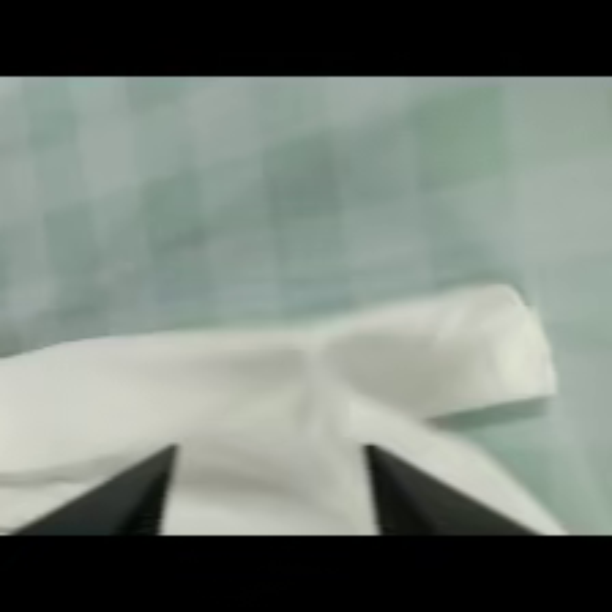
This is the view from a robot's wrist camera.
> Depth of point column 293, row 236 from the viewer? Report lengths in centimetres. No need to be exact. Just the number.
32
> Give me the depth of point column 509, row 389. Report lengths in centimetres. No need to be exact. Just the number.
28
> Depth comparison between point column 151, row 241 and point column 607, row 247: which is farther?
point column 151, row 241
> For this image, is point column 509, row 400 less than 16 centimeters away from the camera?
Nope
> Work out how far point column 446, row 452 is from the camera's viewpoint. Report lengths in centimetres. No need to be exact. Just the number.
30
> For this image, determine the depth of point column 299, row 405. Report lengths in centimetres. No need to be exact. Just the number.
33
